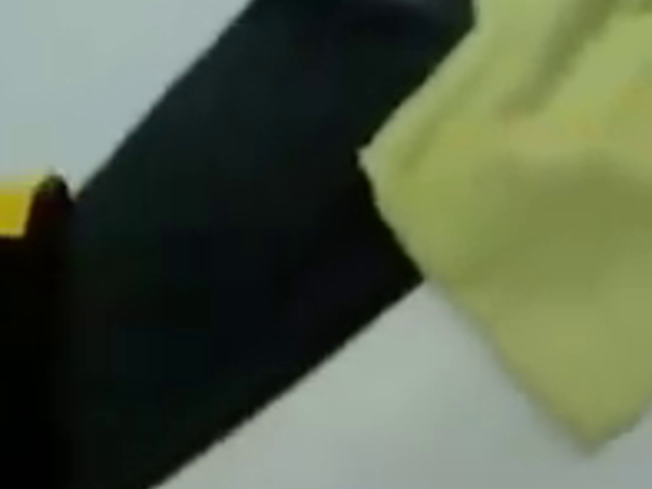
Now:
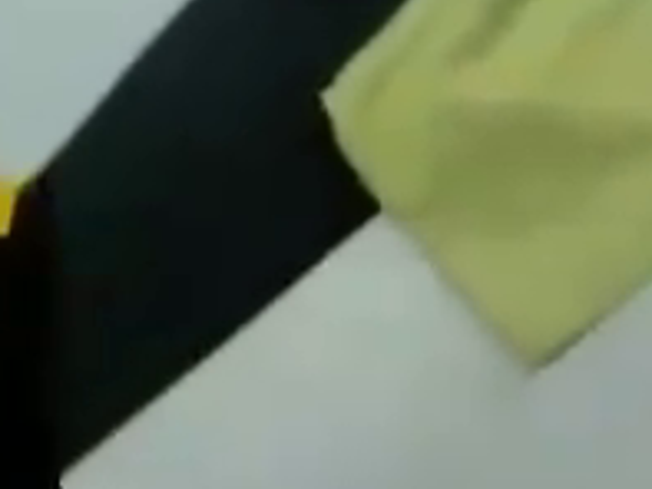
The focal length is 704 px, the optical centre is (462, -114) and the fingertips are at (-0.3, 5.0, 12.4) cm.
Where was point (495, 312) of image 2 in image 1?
[546, 388]
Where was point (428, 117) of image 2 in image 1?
[476, 175]
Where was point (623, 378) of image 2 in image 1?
out of view
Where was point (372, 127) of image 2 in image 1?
[415, 187]
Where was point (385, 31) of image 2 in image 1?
[429, 83]
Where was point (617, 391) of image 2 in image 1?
out of view
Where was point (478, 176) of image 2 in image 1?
[530, 240]
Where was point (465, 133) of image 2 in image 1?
[515, 192]
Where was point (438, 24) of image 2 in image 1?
[487, 74]
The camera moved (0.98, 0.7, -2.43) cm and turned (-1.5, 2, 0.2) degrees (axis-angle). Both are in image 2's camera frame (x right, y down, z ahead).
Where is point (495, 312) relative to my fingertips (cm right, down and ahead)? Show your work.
Match in image 1: (546, 388)
Lens distortion: too large to triangulate
Depth ≈ 20.5 cm
Right of the camera ≈ 1.1 cm
Down from the camera ≈ 14.3 cm
Offset = (right, down, depth) - fingertips = (1.1, 14.3, 20.5) - (-0.3, 5.0, 12.4) = (1.4, 9.3, 8.1) cm
If I closed now, would that point be between the fingertips? no
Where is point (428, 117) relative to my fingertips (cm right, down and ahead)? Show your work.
Match in image 1: (476, 175)
Lens distortion: too large to triangulate
Depth ≈ 24.4 cm
Right of the camera ≈ -1.2 cm
Down from the camera ≈ 8.3 cm
Offset = (right, down, depth) - fingertips = (-1.2, 8.3, 24.4) - (-0.3, 5.0, 12.4) = (-0.9, 3.3, 12.0) cm
If I closed now, would that point be between the fingertips? no
